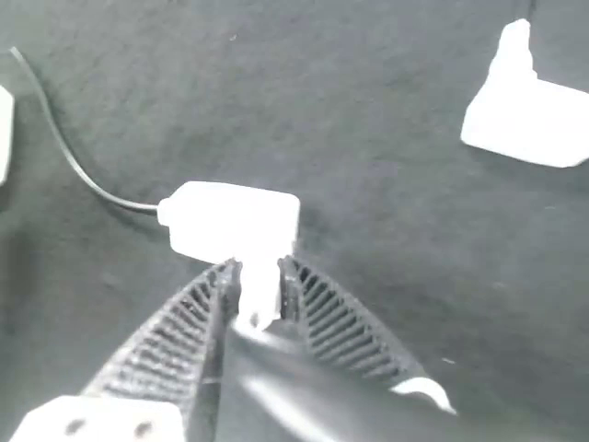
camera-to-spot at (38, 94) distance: 222 millimeters
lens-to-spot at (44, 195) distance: 205 millimeters
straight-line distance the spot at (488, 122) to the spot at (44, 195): 208 millimeters
